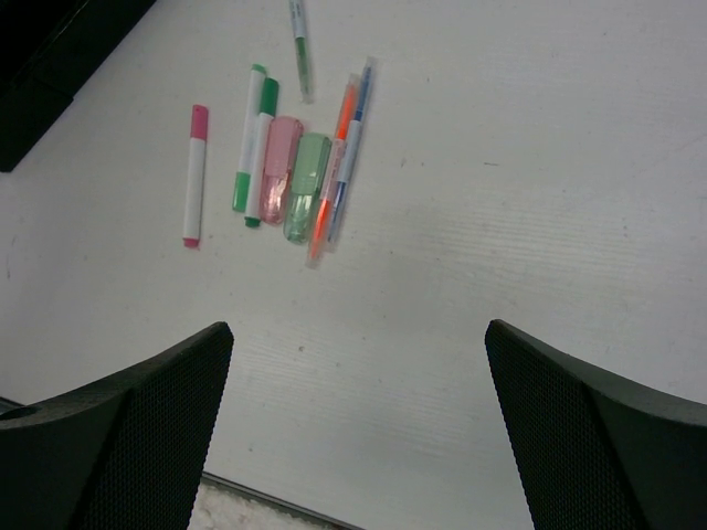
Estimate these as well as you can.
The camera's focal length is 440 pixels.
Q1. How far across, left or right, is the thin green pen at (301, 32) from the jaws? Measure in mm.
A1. Left: 49 millimetres.

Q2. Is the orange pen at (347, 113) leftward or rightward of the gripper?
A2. Left.

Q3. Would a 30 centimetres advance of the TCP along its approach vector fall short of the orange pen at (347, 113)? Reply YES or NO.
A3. NO.

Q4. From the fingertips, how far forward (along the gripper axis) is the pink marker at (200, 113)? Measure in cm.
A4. 26 centimetres.

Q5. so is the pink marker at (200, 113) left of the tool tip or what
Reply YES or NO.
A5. YES.

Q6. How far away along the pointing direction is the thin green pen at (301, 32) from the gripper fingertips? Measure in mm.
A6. 294 millimetres.

